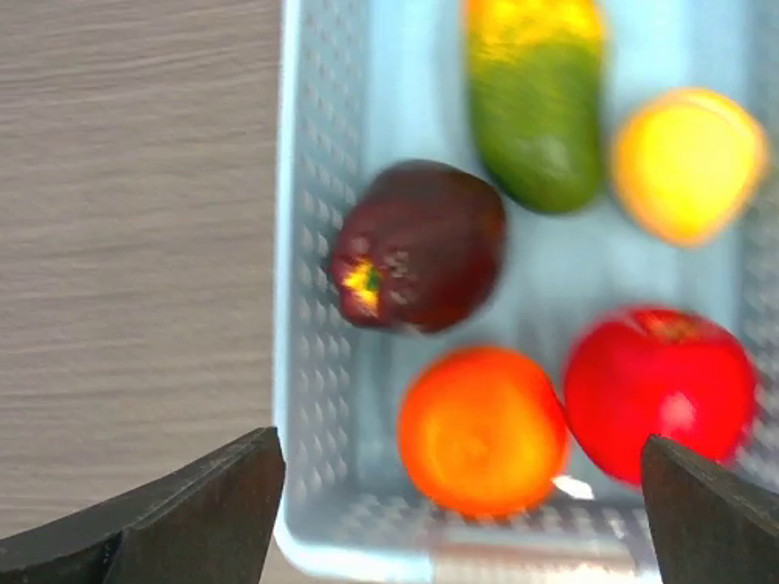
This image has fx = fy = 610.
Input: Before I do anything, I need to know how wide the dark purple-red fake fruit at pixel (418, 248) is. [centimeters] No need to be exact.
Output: 7 cm
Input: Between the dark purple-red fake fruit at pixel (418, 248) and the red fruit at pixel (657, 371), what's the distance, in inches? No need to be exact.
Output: 4 in
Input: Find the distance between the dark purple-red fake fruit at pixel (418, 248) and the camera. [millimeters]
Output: 231 mm
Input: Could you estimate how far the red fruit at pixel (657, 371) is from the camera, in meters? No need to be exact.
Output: 0.23 m
